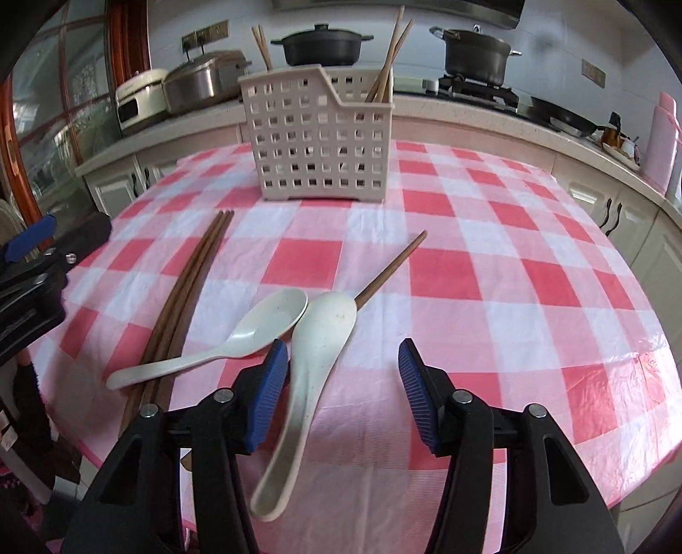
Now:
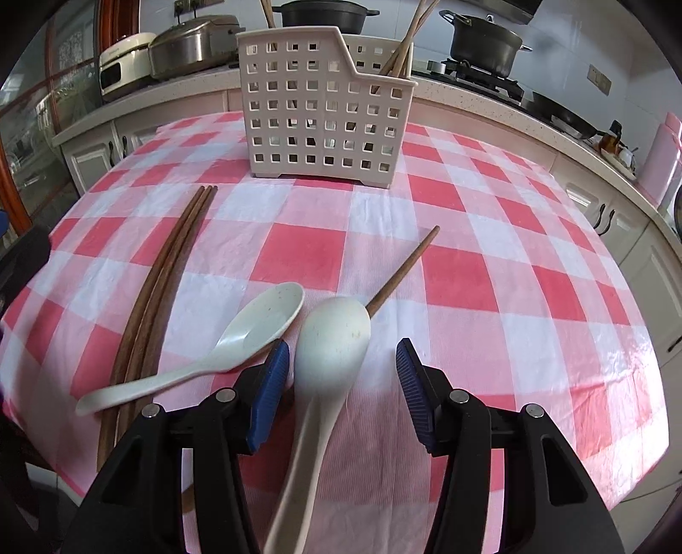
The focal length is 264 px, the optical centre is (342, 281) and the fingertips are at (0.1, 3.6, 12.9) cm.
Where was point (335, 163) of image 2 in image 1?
[334, 184]
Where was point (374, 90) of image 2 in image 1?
[359, 116]
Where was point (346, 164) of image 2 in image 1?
[343, 184]
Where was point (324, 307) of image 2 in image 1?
[318, 301]
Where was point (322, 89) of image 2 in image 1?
[315, 121]
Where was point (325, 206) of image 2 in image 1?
[325, 222]
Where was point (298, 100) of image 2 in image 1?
[296, 132]
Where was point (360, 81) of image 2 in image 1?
[345, 110]
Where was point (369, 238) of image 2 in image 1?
[362, 245]
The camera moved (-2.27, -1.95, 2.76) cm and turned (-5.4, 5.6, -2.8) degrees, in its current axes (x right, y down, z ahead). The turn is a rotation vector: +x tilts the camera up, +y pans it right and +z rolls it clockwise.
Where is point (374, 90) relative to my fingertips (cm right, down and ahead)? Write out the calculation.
Match in image 1: (359, 116)
Lens distortion: too large to triangulate
Depth by eye ≈ 16.9 cm
Right of the camera ≈ 2.6 cm
Down from the camera ≈ -15.3 cm
From the fingertips = (right, down, depth) - fingertips = (2.6, -15.3, 16.9) - (0.1, 3.6, 12.9) = (2.5, -18.9, 4.0) cm
Between the fingers? no
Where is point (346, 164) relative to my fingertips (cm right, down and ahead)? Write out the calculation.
Match in image 1: (343, 184)
Lens distortion: small
Without the rotation = (343, 184) rotated by (5.4, -5.6, 2.8) degrees = (322, 154)
Parallax in x = 322 - 346 = -24 px
Pixels from centre = 322 - 342 = -20 px
Depth = (focal length × move right - pixels from centre × move ahead) / parallax = (264 × (-2.27) - (-20) × 2.76) / (-24) = (-599.28 - (-55.2)) / (-24) = -544.08 / (-24) = 22.7 cm
Right of the camera ≈ 0.3 cm
Down from the camera ≈ -10.9 cm
From the fingertips = (right, down, depth) - fingertips = (0.3, -10.9, 22.7) - (0.1, 3.6, 12.9) = (0.2, -14.5, 9.8) cm
Between the fingers? no
